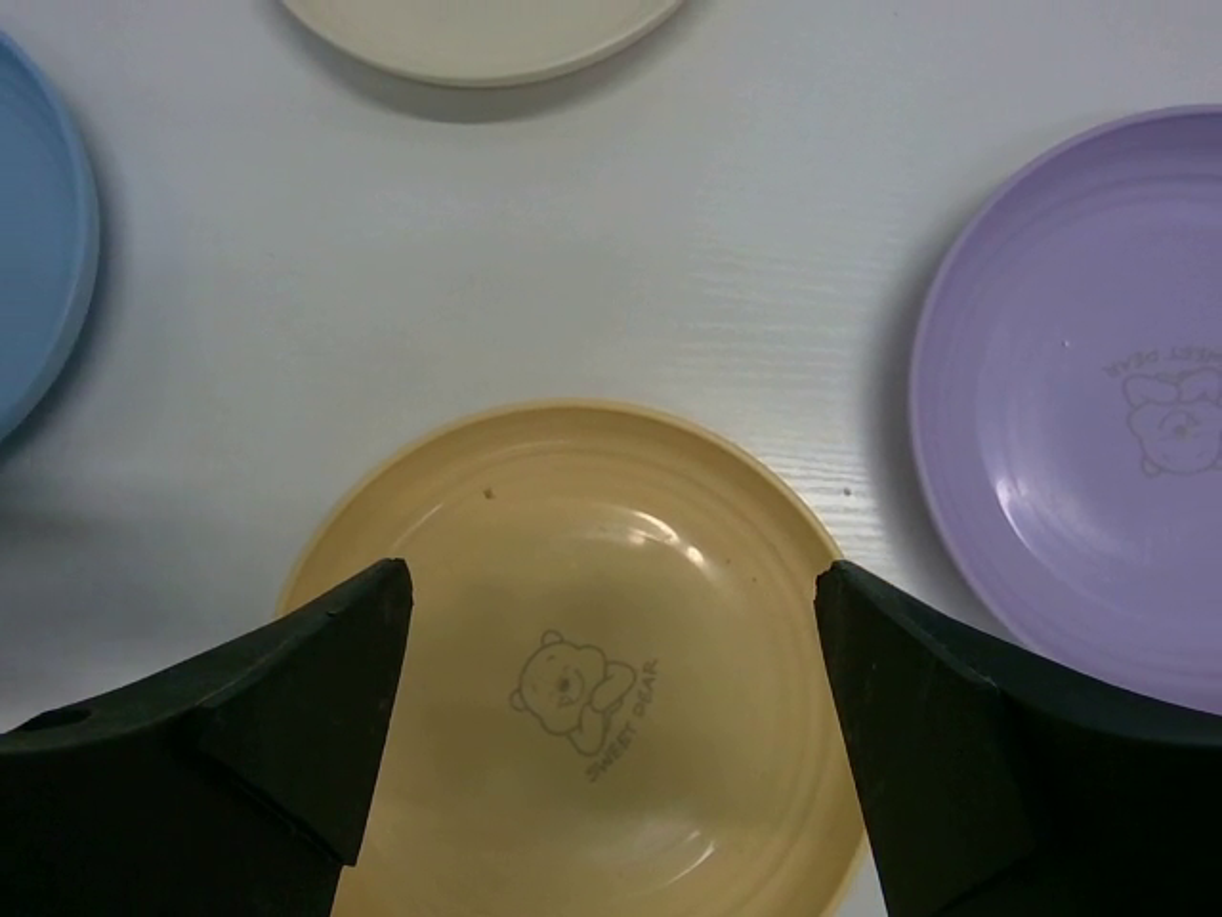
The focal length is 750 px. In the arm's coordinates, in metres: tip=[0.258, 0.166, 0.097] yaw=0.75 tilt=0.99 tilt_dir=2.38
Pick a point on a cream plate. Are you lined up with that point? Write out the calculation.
Cream plate: at (478, 39)
Spot straight below the gripper: (642, 573)
Error right in the picture ≈ -0.060 m
Error up in the picture ≈ 0.198 m
Picture right, in the arm's axes = (cos(yaw), sin(yaw)) = (cos(0.75), sin(0.75)) = (0.732, 0.682)
Picture up, in the arm's axes = (-sin(yaw), cos(yaw)) = (-0.682, 0.732)
Move = error right · picture right + error up · picture up = -0.060 · (0.732, 0.682) + 0.198 · (-0.682, 0.732) = (-0.179, 0.104) m
Goal = tip + move = (0.258, 0.166) + (-0.179, 0.104) = (0.079, 0.270) m
Distance to move = √((-0.179)² + 0.104²) = 0.207 m
Lined up (within 0.02 m)? 0.207 ≥ 0.02, so no
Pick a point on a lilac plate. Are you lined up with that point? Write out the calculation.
Lilac plate: at (1070, 402)
Spot straight below the gripper: (642, 573)
Error right in the picture ≈ 0.146 m
Error up in the picture ≈ 0.057 m
Picture right, in the arm's axes = (cos(yaw), sin(yaw)) = (cos(0.75), sin(0.75)) = (0.732, 0.682)
Picture up, in the arm's axes = (-sin(yaw), cos(yaw)) = (-0.682, 0.732)
Move = error right · picture right + error up · picture up = 0.146 · (0.732, 0.682) + 0.057 · (-0.682, 0.732) = (0.068, 0.141) m
Goal = tip + move = (0.258, 0.166) + (0.068, 0.141) = (0.326, 0.307) m
Distance to move = √(0.068² + 0.141²) = 0.157 m
Lined up (within 0.02 m)? 0.157 ≥ 0.02, so no
